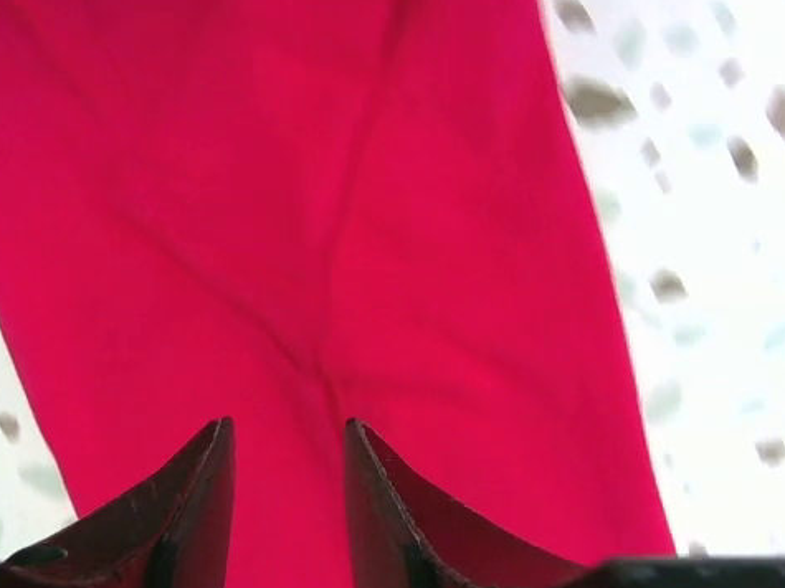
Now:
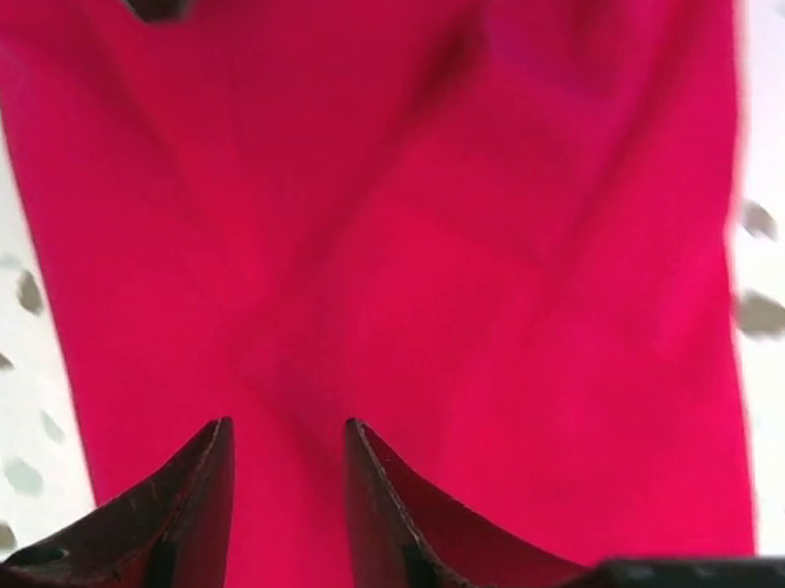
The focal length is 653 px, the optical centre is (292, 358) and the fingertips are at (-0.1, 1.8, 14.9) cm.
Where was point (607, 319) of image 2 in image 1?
[445, 117]
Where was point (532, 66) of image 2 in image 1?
out of view
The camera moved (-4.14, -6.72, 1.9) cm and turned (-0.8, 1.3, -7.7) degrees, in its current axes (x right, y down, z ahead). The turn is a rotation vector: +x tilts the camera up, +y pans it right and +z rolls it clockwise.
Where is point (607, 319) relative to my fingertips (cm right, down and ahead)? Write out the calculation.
Same point in image 1: (445, 117)
Lens distortion: small
Without the rotation = (445, 117) rotated by (0.8, -1.3, 7.7) degrees = (462, 130)
Shift in y = 130 - 319 = -189 px
Pixels from centre = 130 - 358 = -228 px
Depth = (focal length * move down - pixels from centre * move ahead) / shift = (653 * (-6.72) - (-228) * 1.9) / (-189) = (-4388.16 - (-433.2)) / (-189) = -3954.96 / (-189) = 20.9 cm
Right of the camera = (x - centre x) * depth / focal length = (607 - 292) * 20.9 / 653 = 10.1 cm
Down from the camera = (y - centre y) * depth / focal length = (319 - 358) * 20.9 / 653 = -1.2 cm
Offset = (right, down, depth) - fingertips = (10.1, -1.2, 20.9) - (-0.1, 1.8, 14.9) = (10.2, -3.0, 6.0) cm
Is that point where the fingertips would close? no
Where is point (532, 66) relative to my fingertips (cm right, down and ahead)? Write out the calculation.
Same point in image 1: out of view, so can't triangulate
Estimated depth: about 18.0 cm
Right of the camera: about 6.7 cm
Down from the camera: about -8.2 cm
Offset = (right, down, depth) - fingertips = (6.7, -8.2, 18.0) - (-0.1, 1.8, 14.9) = (6.8, -10.0, 3.1) cm
Is that point where the fingertips would close? no
